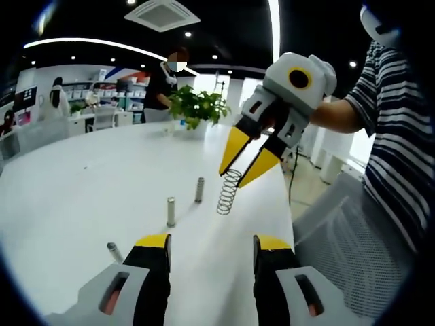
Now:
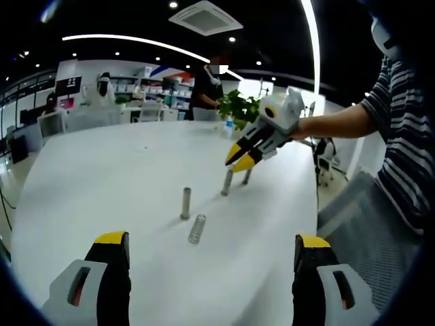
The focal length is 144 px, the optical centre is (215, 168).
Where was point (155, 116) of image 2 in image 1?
[109, 121]
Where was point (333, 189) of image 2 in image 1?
[298, 175]
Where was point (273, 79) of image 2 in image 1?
[230, 72]
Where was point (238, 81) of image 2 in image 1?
[194, 76]
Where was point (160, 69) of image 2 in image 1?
[114, 71]
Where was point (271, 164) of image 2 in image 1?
hidden
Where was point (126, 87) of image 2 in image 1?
[81, 93]
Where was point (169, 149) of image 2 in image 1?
[111, 166]
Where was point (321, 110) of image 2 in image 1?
hidden
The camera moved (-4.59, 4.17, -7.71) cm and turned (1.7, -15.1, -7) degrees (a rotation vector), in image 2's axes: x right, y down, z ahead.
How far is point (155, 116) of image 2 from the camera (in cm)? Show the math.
Match in image 1: (109, 121)
Lens distortion: too large to triangulate
Depth: about 256.3 cm
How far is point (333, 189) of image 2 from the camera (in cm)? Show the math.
Match in image 1: (298, 175)
Lens distortion: too large to triangulate
Depth: about 246.3 cm
